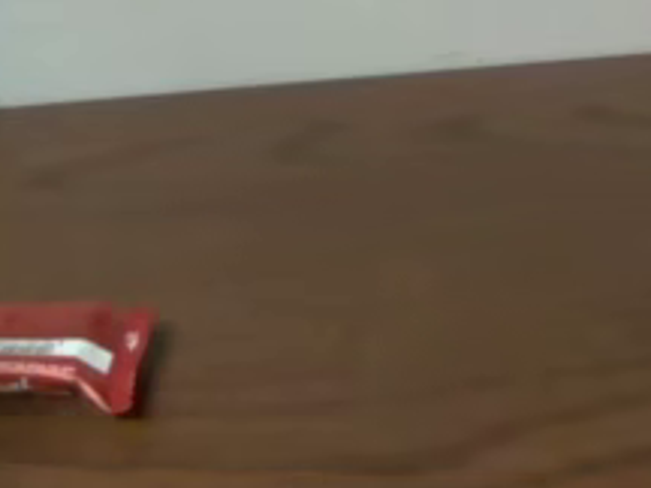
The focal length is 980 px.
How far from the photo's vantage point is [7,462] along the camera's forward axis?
0.34 m

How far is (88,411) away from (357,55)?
12.42 inches

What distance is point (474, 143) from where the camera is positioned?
532mm

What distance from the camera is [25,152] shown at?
0.55 metres

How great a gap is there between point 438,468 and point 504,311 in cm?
9.2

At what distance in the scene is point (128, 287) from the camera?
43.0 cm

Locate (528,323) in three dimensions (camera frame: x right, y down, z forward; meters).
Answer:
(0.077, 0.031, 0.401)

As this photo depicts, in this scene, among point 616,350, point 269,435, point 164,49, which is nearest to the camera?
point 269,435

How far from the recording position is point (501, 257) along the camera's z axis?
1.445ft

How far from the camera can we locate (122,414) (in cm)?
36.0

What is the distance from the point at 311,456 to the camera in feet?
1.12

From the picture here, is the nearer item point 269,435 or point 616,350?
point 269,435

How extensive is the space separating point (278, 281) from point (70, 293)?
9.3cm

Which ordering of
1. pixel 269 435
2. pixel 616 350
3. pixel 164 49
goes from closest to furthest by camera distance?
pixel 269 435, pixel 616 350, pixel 164 49

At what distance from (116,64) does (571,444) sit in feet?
1.21

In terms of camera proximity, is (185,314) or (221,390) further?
(185,314)

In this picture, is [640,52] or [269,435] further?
[640,52]

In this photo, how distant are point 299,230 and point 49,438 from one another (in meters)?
0.17

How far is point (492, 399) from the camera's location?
36.4cm

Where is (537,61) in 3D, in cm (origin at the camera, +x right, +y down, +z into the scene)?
(12.3, -10.9, 61.3)

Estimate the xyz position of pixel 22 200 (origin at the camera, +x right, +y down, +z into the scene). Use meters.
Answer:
(-0.161, -0.023, 0.502)

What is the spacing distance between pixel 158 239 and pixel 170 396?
11.5 cm

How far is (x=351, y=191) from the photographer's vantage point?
495 millimetres
